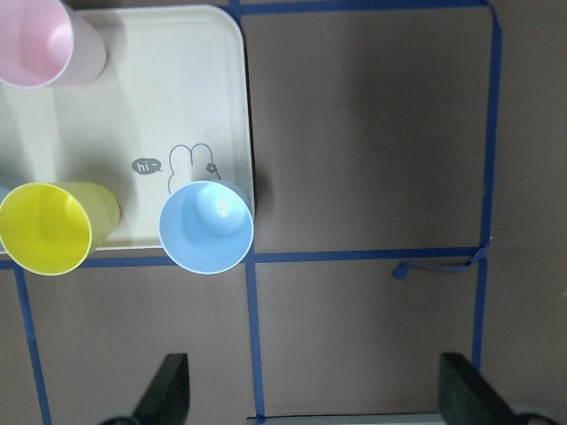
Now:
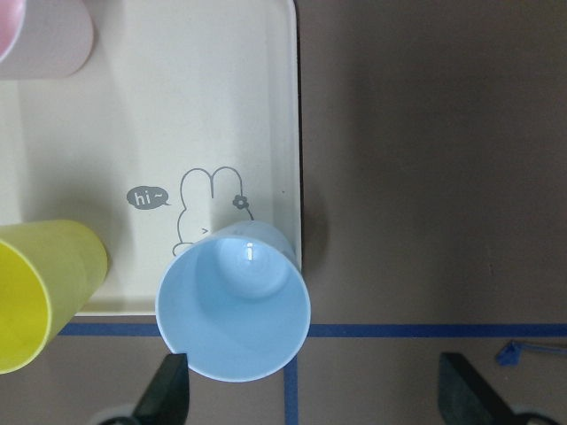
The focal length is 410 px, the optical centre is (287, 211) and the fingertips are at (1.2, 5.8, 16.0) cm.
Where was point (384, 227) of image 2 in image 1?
[312, 184]
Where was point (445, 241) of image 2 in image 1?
[353, 193]
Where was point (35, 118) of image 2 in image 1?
[66, 112]
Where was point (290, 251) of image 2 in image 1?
[245, 197]
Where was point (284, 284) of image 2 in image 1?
[243, 225]
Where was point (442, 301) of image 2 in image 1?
[353, 234]
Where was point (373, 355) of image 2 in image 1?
[309, 273]
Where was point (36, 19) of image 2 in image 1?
[77, 50]
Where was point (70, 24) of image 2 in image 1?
[94, 50]
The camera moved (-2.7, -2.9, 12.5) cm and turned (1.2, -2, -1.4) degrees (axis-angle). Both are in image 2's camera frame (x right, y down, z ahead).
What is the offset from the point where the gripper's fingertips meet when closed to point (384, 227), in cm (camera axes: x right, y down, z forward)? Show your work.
In image 1: (312, 184)
Lens distortion: small
With the camera's turn undone = (312, 184) rotated by (-1.2, 2, 1.4) degrees = (327, 193)
Parallax in x = 327 - 384 = -57 px
Pixels from centre = 327 - 287 = 40 px
Depth = (focal length · move right - pixels from centre · move ahead) / parallax = (410 · (-2.7) - 40 · 12.5) / (-57) = (-1107 - 500) / (-57) = -1607 / (-57) = 28.2 cm
Right of the camera = (x - centre x) · depth / focal length = (384 - 287) · 28.2 / 410 = 6.7 cm
Down from the camera = (y - centre y) · depth / focal length = (227 - 211) · 28.2 / 410 = 1.1 cm
From the fingertips = (right, down, depth) - fingertips = (6.7, 1.1, 28.2) - (1.2, 5.8, 16.0) = (5.5, -4.7, 12.2) cm
Between the fingers? no
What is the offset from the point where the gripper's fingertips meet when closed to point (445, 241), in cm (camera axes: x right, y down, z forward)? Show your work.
In image 1: (353, 193)
Lens distortion: small
With the camera's turn undone = (353, 193) rotated by (-1.2, 2, 1.4) degrees = (368, 203)
Parallax in x = 368 - 445 = -77 px
Pixels from centre = 368 - 287 = 81 px
Depth = (focal length · move right - pixels from centre · move ahead) / parallax = (410 · (-2.7) - 81 · 12.5) / (-77) = (-1107 - 1012.5) / (-77) = -2119.5 / (-77) = 27.5 cm
Right of the camera = (x - centre x) · depth / focal length = (445 - 287) · 27.5 / 410 = 10.6 cm
Down from the camera = (y - centre y) · depth / focal length = (241 - 211) · 27.5 / 410 = 2.0 cm
From the fingertips = (right, down, depth) - fingertips = (10.6, 2.0, 27.5) - (1.2, 5.8, 16.0) = (9.4, -3.8, 11.5) cm
Between the fingers? no
